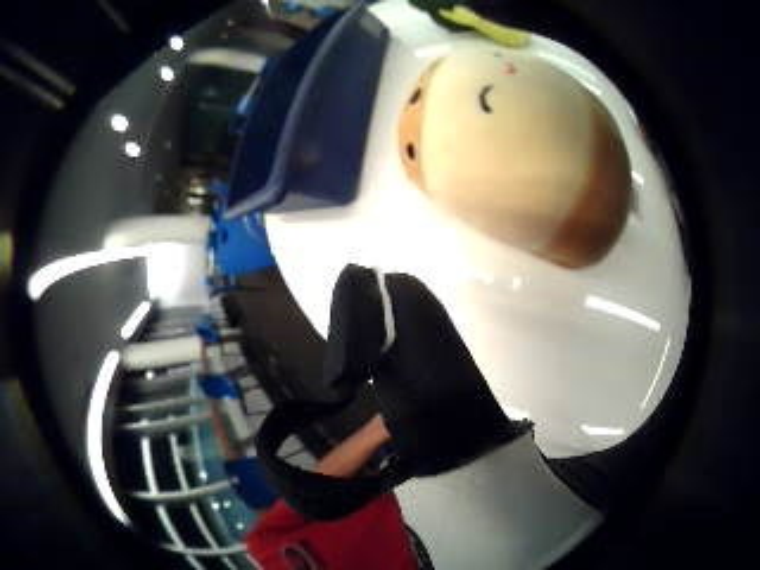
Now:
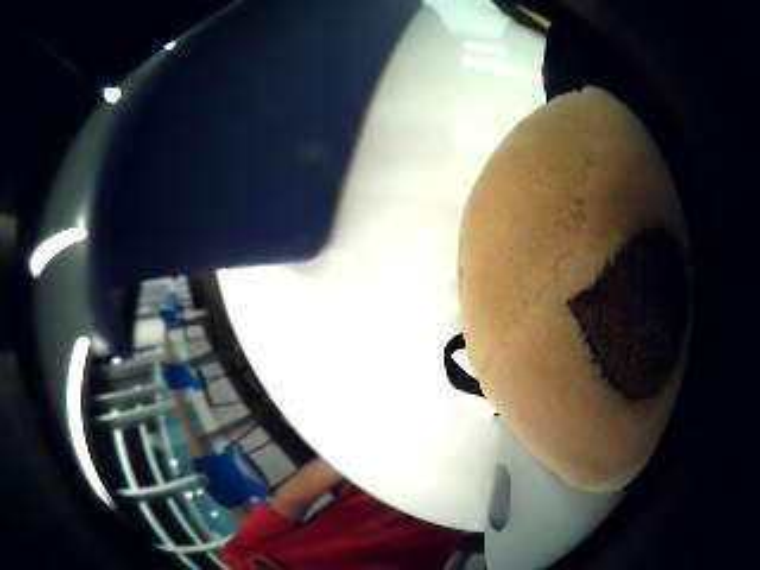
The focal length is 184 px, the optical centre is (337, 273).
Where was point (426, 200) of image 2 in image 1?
[394, 160]
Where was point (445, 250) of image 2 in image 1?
[407, 179]
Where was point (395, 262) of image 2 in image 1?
[384, 193]
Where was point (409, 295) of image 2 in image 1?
[394, 207]
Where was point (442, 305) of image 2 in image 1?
[412, 206]
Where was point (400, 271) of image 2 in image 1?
[387, 197]
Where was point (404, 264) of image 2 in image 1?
[389, 193]
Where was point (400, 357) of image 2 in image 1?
[397, 246]
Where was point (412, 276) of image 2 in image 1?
[394, 197]
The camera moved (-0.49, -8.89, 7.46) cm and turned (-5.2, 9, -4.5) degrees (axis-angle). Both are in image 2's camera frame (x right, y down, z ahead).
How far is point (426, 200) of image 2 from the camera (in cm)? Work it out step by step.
In image 1: (394, 160)
Lens distortion: too large to triangulate
Depth by eye ~ 8.7 cm
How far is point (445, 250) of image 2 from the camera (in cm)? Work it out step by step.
In image 1: (407, 179)
Lens distortion: too large to triangulate
Depth by eye ~ 8.4 cm
